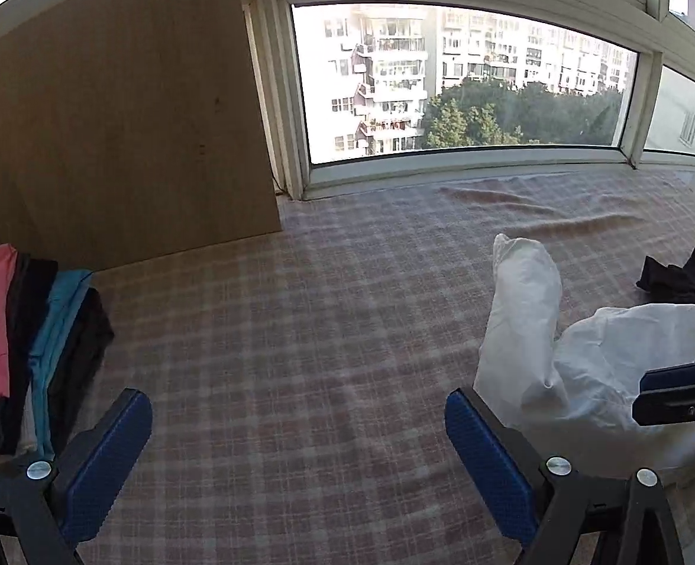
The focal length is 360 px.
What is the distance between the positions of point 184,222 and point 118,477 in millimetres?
437

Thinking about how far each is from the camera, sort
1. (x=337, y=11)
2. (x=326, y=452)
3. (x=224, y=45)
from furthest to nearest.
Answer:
(x=337, y=11)
(x=224, y=45)
(x=326, y=452)

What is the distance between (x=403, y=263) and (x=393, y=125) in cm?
27.3

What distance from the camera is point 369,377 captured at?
33.9 cm

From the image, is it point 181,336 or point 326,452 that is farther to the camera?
point 181,336

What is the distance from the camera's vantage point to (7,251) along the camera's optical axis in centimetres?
27.9

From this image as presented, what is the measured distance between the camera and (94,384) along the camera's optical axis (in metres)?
0.321

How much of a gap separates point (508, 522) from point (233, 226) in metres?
0.475

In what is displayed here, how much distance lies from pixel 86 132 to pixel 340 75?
1.234 ft

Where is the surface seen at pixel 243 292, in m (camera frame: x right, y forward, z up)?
(-0.123, 0.421, -0.012)

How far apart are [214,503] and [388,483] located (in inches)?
5.76

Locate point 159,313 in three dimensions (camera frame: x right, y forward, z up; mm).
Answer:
(-226, 396, -39)

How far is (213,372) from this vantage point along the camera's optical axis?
1.122ft

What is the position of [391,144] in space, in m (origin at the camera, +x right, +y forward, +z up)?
(0.081, 0.600, 0.239)

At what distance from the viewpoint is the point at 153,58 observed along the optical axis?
1.039 feet

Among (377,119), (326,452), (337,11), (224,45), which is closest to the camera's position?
(326,452)

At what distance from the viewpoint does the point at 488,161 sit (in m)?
0.621

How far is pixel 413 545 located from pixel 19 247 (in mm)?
638

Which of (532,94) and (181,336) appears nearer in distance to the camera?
(181,336)

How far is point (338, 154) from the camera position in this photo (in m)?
0.591

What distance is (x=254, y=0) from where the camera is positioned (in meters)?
0.343

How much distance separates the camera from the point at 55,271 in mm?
338
